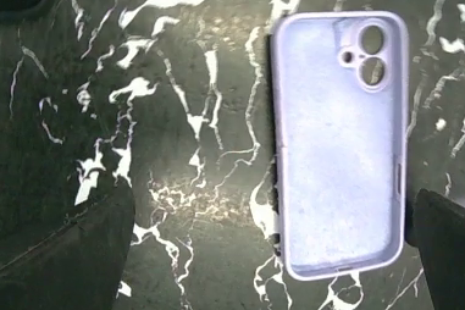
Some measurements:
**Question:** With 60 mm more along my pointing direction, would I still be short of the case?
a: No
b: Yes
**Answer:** b

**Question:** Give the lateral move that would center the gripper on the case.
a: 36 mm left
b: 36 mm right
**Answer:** b

